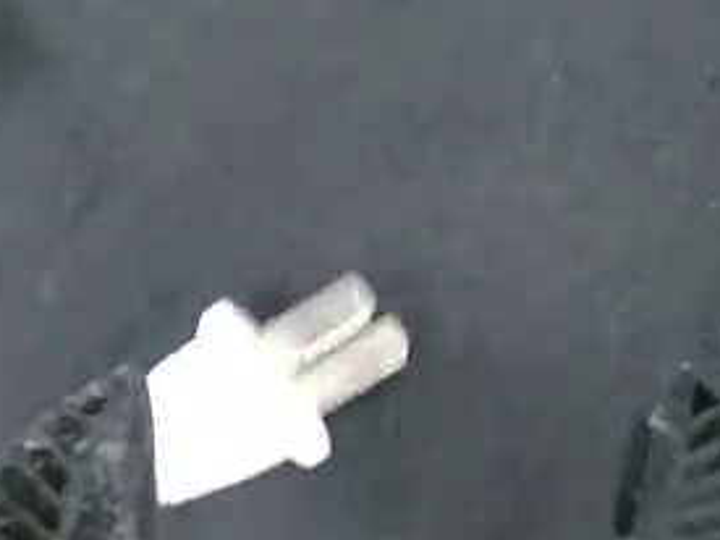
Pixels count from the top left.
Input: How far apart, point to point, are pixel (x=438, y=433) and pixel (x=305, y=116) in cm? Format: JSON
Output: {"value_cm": 4.8}
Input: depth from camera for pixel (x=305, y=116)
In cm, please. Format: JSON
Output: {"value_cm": 14.8}
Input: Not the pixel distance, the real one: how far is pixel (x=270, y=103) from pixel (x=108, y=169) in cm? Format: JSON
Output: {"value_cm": 2.2}
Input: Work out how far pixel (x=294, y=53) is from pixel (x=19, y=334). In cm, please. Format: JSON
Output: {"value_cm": 4.9}
